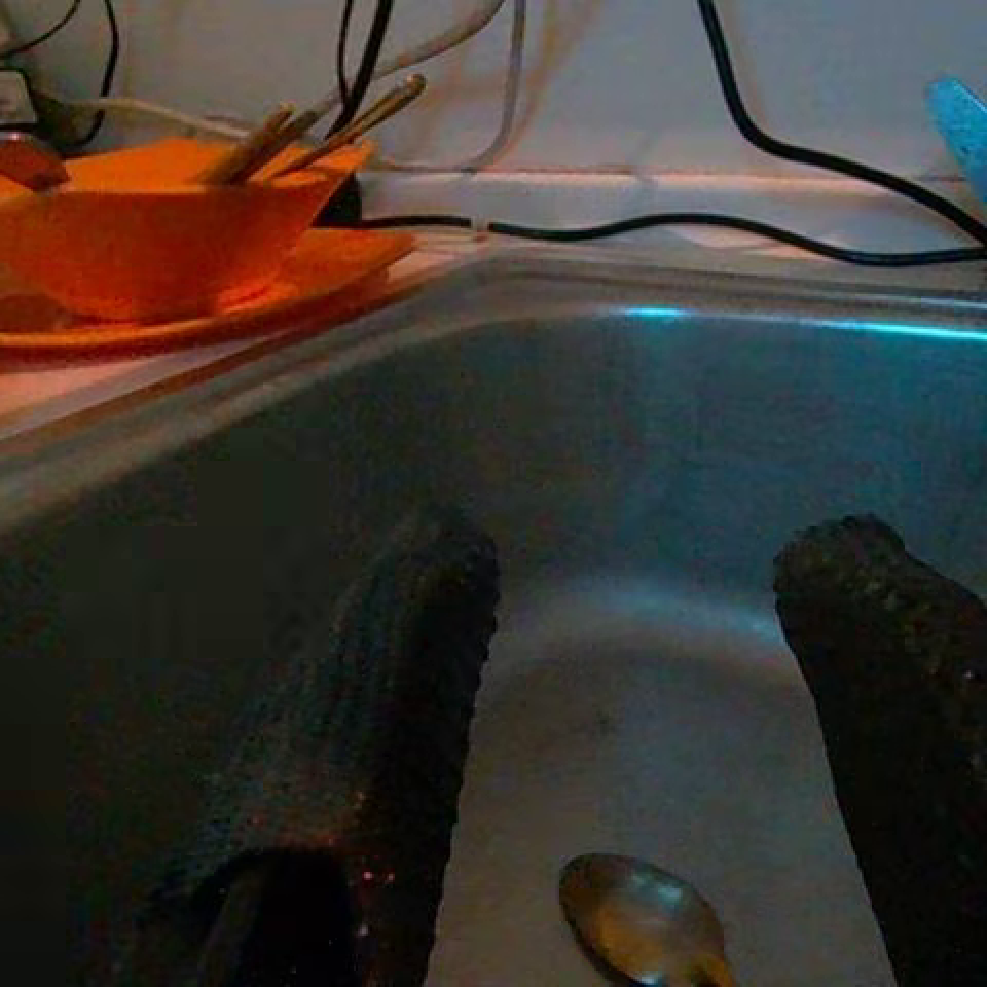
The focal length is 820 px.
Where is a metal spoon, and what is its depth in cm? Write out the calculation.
Position in the image: (646, 918)
Edges: (566, 920), (720, 920)
Size in the image = 720 - 566 = 154 px
True size ≈ 5.6 cm
Depth = focal length · true size / size in the image = 820 · 5.6 / 154 = 29.8 cm
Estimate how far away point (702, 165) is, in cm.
43.8
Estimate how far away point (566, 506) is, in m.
0.393
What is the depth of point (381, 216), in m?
0.528
